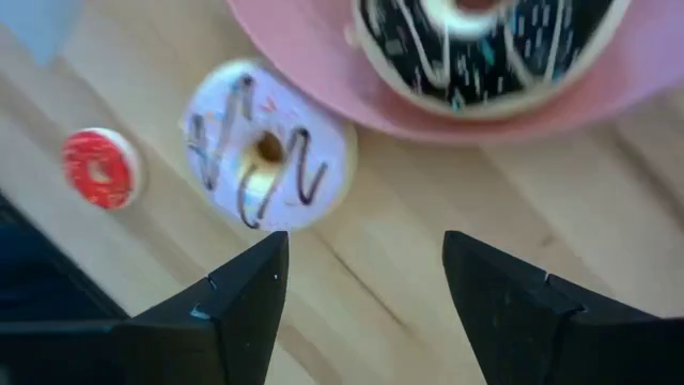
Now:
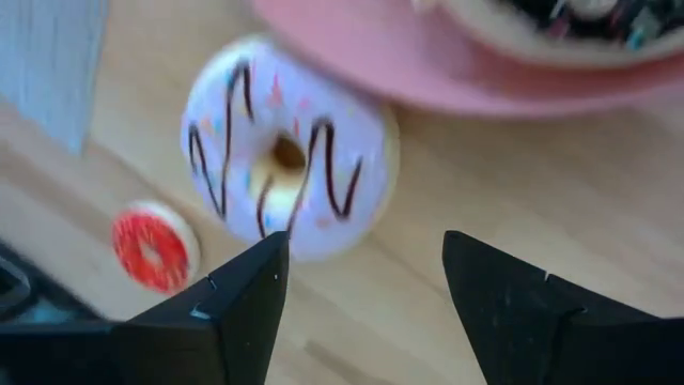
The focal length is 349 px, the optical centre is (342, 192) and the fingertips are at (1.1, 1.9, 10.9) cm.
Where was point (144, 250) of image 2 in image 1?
[93, 171]
